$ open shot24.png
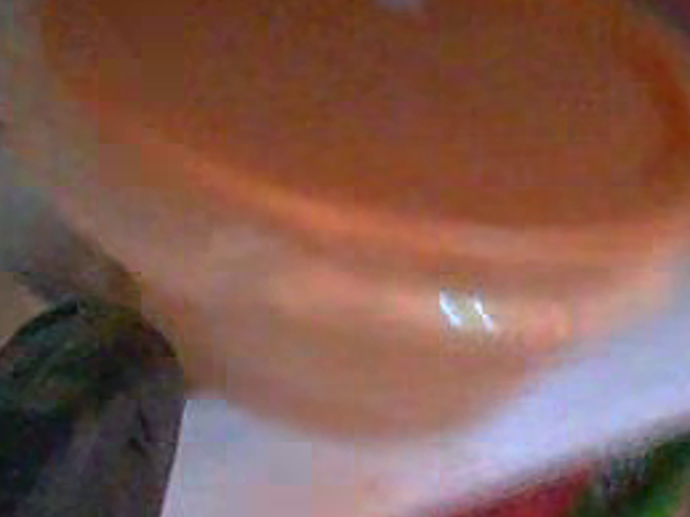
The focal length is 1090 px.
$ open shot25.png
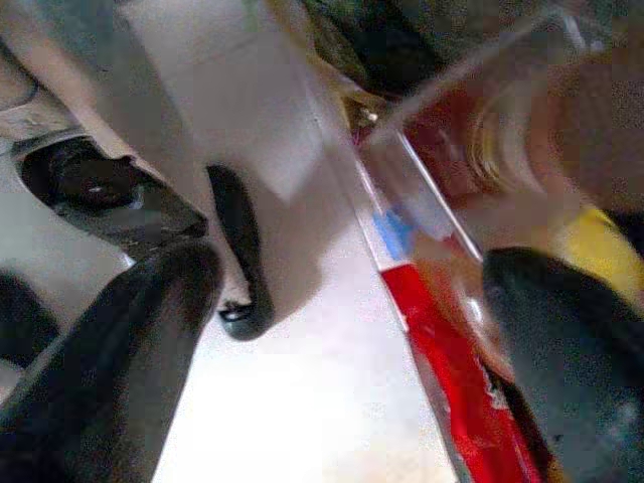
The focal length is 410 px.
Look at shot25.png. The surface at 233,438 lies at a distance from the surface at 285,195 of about 334mm.
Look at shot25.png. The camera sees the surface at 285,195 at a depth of 561mm.
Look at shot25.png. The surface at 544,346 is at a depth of 77mm.
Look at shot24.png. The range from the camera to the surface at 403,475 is 178mm.
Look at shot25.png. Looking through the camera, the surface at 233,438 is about 547mm away.
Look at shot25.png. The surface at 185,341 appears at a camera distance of 83mm.
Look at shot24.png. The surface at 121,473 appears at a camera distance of 83mm.
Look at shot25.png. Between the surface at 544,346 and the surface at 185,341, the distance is 70mm.
